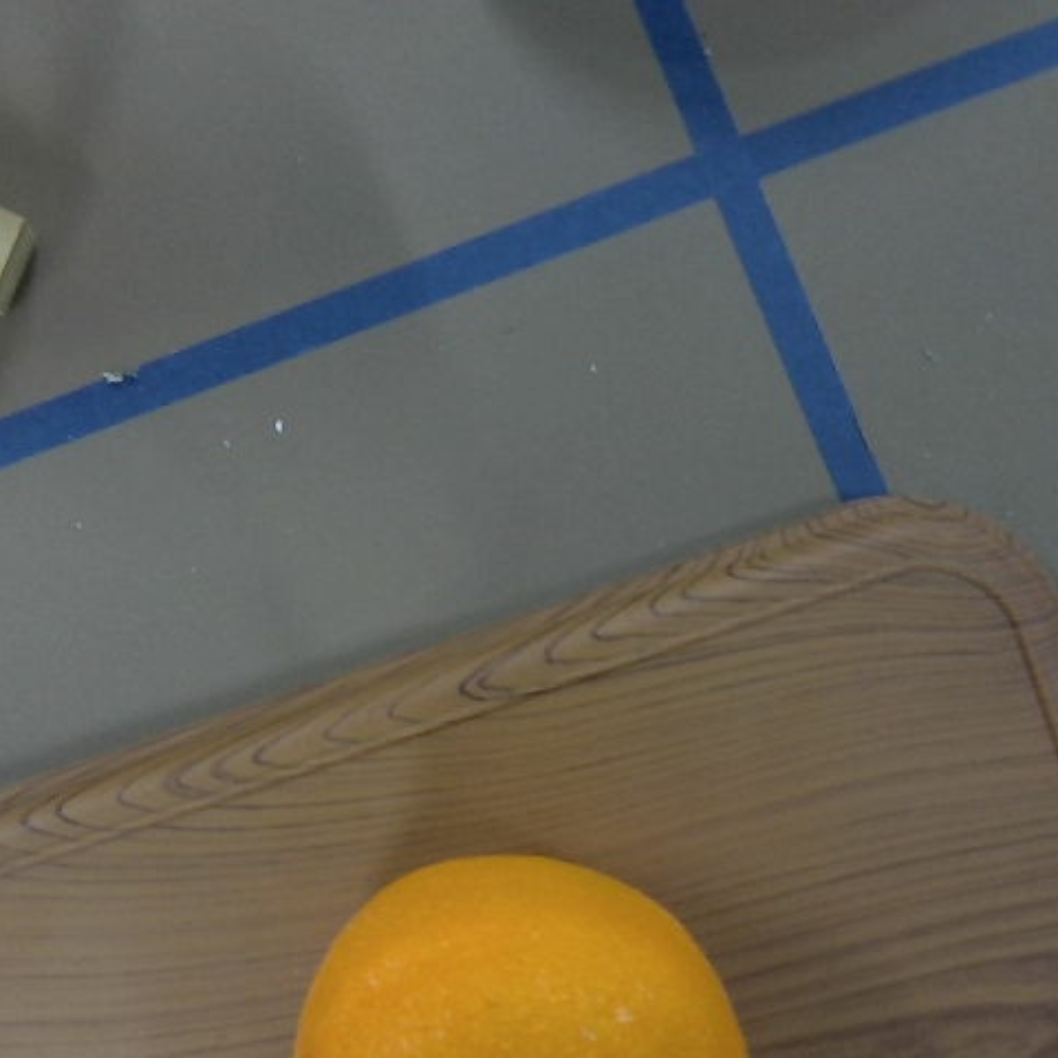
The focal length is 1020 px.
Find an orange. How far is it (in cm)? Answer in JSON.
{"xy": [483, 957], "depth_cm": 15.1}
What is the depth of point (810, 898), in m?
0.194
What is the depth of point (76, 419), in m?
0.214
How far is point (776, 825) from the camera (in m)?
0.195
